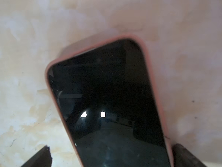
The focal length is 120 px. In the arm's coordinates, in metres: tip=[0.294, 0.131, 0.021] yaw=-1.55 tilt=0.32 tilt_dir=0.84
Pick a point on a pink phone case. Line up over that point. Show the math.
Pink phone case: at (152, 75)
Where the gripper would land: (111, 147)
Offset right in the image ≈ 0.027 m
Offset up in the image ≈ 0.054 m
Image right, in the arm's axes = (cos(yaw), sin(yaw)) = (cos(-1.55), sin(-1.55)) = (0.021, -1.000)
Image up, in the arm's axes = (-sin(yaw), cos(yaw)) = (1.000, 0.021)
Move = offset right · image right + offset up · image up = 0.027 · (0.021, -1.000) + 0.054 · (1.000, 0.021) = (0.055, -0.026) m
New position = tip + move = (0.294, 0.131) + (0.055, -0.026) = (0.349, 0.105) m
Distance to move = √(0.055² + (-0.026)²) = 0.061 m
Lined up before the move (within 0.02 m)? 0.061 ≥ 0.02, so no
